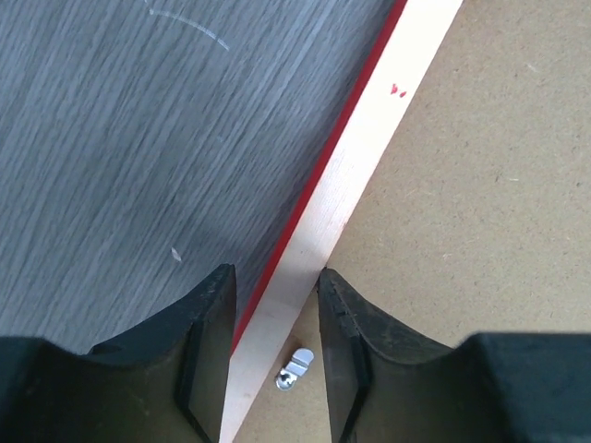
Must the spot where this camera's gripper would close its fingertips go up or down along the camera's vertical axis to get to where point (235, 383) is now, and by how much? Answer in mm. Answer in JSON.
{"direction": "down", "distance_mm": 44}

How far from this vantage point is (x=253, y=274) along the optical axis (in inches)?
6.28

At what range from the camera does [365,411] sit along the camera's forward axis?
0.063 metres

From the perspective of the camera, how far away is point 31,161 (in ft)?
0.465

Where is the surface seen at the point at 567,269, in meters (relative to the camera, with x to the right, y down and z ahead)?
(0.106, 0.019, 0.158)

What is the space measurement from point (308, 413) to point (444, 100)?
135 millimetres

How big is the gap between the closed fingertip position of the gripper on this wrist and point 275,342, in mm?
27

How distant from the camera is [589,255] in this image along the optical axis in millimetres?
157

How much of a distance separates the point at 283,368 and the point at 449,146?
0.106 meters

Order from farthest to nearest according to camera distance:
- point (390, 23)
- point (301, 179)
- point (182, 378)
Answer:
point (301, 179)
point (390, 23)
point (182, 378)

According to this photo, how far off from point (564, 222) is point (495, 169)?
1.42 inches

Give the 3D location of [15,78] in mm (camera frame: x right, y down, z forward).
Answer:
(-97, -49, 134)

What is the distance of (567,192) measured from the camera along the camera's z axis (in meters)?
0.149

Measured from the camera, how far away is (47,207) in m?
0.146

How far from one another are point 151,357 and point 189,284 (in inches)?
3.85

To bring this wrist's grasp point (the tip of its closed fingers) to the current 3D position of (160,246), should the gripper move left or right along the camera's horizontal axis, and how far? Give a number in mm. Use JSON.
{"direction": "left", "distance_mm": 45}

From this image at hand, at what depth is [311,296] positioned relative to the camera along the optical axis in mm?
155

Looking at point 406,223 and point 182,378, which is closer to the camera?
point 182,378

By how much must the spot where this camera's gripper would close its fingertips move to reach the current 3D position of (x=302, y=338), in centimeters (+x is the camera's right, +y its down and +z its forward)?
(1.0, 2.8, 1.1)

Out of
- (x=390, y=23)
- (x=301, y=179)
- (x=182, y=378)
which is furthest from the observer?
(x=301, y=179)

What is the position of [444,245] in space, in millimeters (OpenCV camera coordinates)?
(56, 9, 152)

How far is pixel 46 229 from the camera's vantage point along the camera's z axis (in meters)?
0.149

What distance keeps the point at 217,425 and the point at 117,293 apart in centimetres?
7.9

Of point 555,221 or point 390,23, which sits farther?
point 555,221

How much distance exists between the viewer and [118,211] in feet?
0.489

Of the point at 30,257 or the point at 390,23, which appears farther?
the point at 30,257
